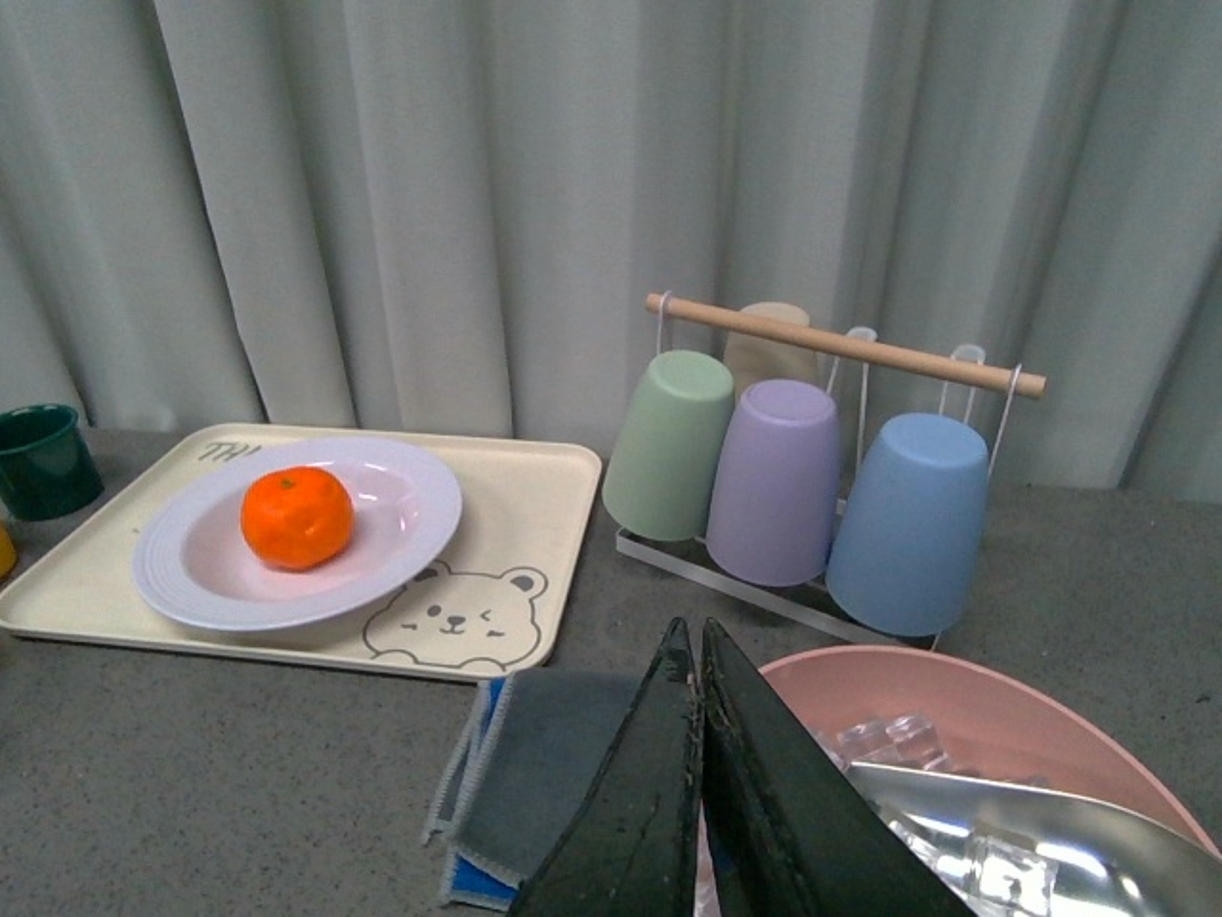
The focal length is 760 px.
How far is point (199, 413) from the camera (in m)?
0.716
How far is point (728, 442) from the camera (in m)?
0.442
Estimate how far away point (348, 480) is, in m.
0.621
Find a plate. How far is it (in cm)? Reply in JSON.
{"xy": [197, 572], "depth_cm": 51.3}
